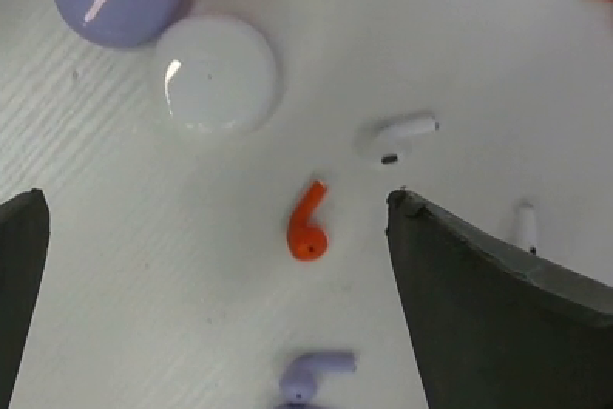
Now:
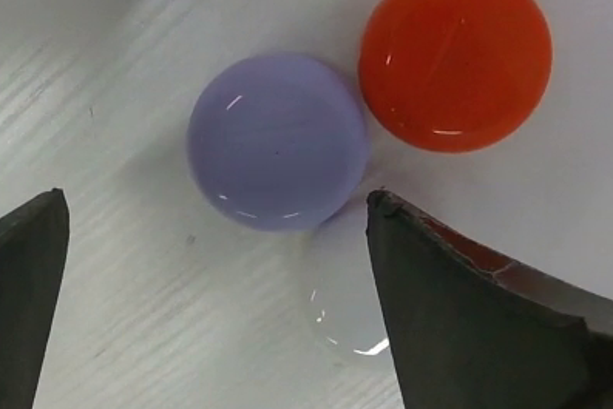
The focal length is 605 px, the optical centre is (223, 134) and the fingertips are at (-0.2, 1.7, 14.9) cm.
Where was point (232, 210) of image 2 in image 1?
[92, 32]
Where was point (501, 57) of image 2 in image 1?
out of view
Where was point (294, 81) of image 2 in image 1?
out of view
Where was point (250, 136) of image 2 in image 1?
out of view
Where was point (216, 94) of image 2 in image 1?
out of view
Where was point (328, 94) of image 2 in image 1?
out of view
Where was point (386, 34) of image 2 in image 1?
out of view
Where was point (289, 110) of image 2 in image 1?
out of view
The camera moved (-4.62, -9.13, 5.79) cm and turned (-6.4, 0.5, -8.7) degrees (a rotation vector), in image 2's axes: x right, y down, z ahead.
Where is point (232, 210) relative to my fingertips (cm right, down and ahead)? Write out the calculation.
Same point in image 1: (92, 32)
Lens distortion: small
With the camera's turn undone = (92, 32) rotated by (6.4, -0.5, 8.7) degrees = (105, -59)
Disparity in y = -59 − 210 = -269 px
Pixels from centre = -59 − 134 = -193 px
Depth = (focal length × move down − pixels from centre × move ahead) ÷ disparity = (605 × (-9.13) − (-193) × 5.79) ÷ (-269) = (-5523.65 − (-1117.47)) ÷ (-269) = -4406.18 ÷ (-269) = 16.4 cm
Right of the camera = (x − centre x) × depth ÷ focal length = (232 − 223) × 16.4 ÷ 605 = 0.2 cm
Down from the camera = (y − centre y) × depth ÷ focal length = (210 − 134) × 16.4 ÷ 605 = 2.1 cm
Offset = (right, down, depth) − fingertips = (0.2, 2.1, 16.4) − (-0.2, 1.7, 14.9) = (0.4, 0.4, 1.5) cm
Between the fingers? maybe
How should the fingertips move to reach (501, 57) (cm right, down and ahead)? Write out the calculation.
Same point in image 1: out of view, so can't triangulate
Estimated depth ≈ 14.9 cm
Right of the camera = (x − centre x) × depth ÷ focal length = (501 − 223) × 14.9 ÷ 605 = 6.8 cm
Down from the camera = (y − centre y) × depth ÷ focal length = (57 − 134) × 14.9 ÷ 605 = -1.9 cm
Offset = (right, down, depth) − fingertips = (6.8, -1.9, 14.9) − (-0.2, 1.7, 14.9) = (7.0, -3.6, 0.0) cm
Between the fingers? no
